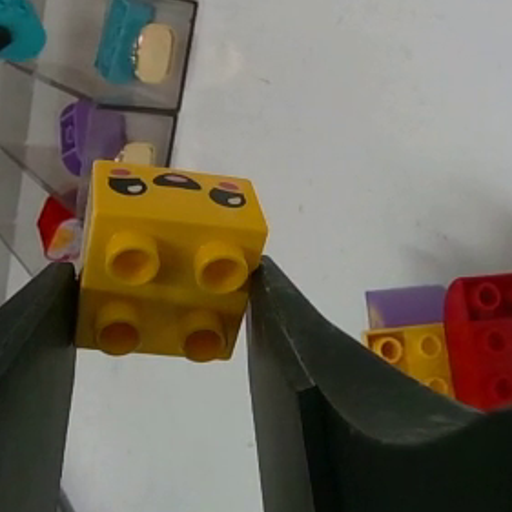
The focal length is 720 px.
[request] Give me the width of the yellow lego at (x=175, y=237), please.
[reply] About 2.9 centimetres across.
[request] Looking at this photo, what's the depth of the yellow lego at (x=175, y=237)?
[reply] Depth: 12.8 centimetres.
